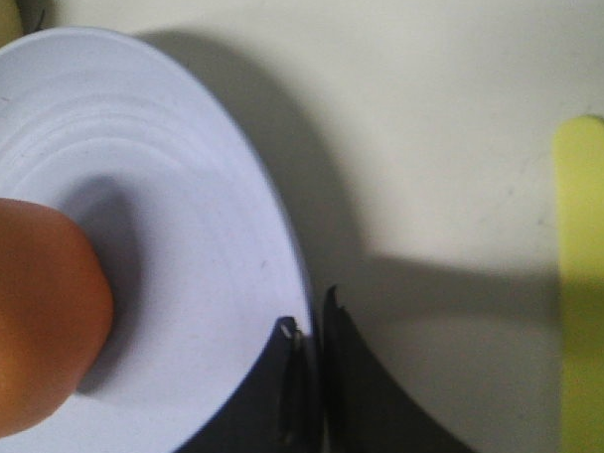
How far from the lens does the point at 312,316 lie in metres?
0.112

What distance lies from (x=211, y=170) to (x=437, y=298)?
0.075 metres

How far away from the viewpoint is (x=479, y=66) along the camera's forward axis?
0.121m

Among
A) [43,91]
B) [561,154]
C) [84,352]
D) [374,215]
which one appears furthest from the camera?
[43,91]

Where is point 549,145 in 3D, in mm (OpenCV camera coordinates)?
(56, -18, 111)

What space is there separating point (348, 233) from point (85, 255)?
3.45 inches

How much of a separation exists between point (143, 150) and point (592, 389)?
0.464ft

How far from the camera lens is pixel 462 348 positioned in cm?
11.7

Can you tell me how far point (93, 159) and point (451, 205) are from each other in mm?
125

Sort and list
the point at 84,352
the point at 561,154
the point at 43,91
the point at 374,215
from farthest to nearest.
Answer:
the point at 43,91 > the point at 84,352 > the point at 374,215 > the point at 561,154

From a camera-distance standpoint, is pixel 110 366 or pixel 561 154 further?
pixel 110 366

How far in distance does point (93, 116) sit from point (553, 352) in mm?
158

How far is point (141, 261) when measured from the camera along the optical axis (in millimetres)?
165

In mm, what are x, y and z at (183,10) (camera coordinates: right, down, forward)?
(-43, -78, 176)

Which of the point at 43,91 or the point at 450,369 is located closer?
the point at 450,369

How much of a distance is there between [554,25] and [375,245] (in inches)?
2.64

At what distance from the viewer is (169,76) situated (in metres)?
0.146

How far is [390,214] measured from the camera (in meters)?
0.129

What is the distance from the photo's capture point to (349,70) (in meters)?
0.139

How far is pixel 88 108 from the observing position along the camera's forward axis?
0.173 metres

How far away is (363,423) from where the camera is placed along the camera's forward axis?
7.2 cm

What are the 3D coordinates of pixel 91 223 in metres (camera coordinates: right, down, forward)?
(-0.075, -0.001, 0.177)
